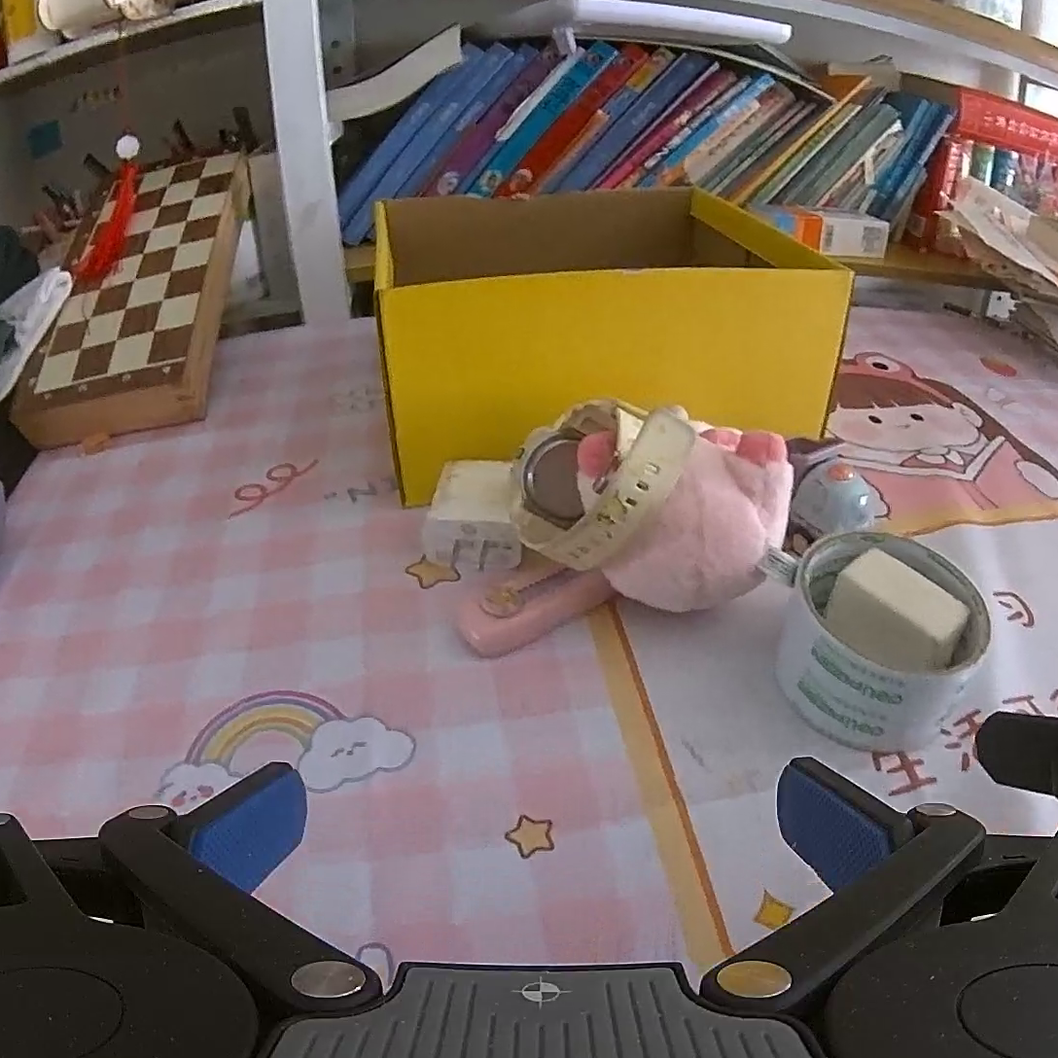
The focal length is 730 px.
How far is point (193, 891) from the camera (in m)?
0.072
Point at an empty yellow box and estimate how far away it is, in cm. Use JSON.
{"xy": [610, 358], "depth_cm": 32.3}
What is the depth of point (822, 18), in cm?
60.5
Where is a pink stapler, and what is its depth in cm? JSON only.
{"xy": [531, 611], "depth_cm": 29.2}
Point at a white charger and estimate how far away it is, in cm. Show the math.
Position in the image: (468, 513)
Opposite edges: (424, 521), (510, 513)
Span in the image = √((510 − 424)² + (521 − 513)²) = 86 px
Actual span ≈ 3.8 cm
Depth = focal length × actual span ÷ span in the image = 730 × 3.8 ÷ 86 = 32.3 cm
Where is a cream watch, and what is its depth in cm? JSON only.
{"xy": [591, 495], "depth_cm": 26.9}
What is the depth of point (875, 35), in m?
0.623
